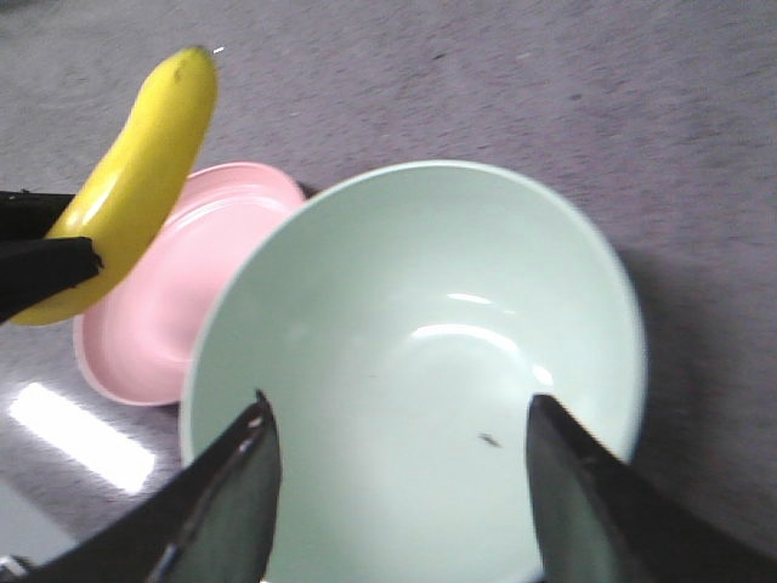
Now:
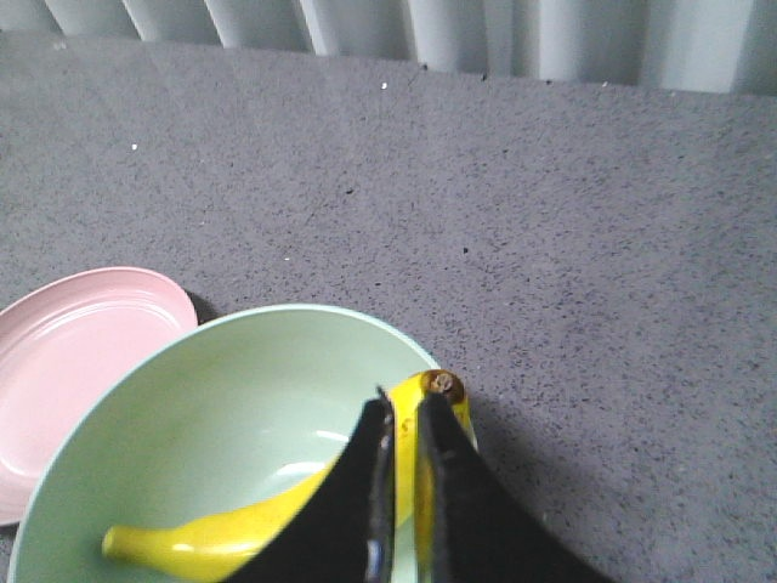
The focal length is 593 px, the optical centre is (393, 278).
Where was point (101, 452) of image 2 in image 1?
[243, 324]
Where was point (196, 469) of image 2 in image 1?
[330, 338]
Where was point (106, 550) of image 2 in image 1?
hidden
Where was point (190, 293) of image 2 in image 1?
[295, 182]
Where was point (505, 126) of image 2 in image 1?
out of view
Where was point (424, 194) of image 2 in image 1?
[523, 45]
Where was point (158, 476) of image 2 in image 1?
[297, 345]
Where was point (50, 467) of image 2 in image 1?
[201, 338]
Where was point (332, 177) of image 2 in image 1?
[419, 45]
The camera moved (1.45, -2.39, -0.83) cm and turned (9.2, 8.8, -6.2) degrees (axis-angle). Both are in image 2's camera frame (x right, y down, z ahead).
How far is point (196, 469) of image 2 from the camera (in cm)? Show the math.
Same point in image 1: (330, 338)
Lens distortion: small
Without the rotation = (330, 338) rotated by (-9.2, -8.8, 6.2) degrees = (220, 427)
Shift in y = 427 − 469 = -42 px
Pixels from centre = 427 − 278 = 149 px
Depth = (focal length × move down − pixels from centre × move ahead) ÷ shift = (593 × (-2.39) − 149 × (-0.83)) ÷ (-42) = (-1417.27 − (-123.67)) ÷ (-42) = -1293.6 ÷ (-42) = 30.8 cm
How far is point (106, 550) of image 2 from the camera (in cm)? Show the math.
Same point in image 1: hidden, so can't triangulate
Depth by eye ≈ 27.3 cm
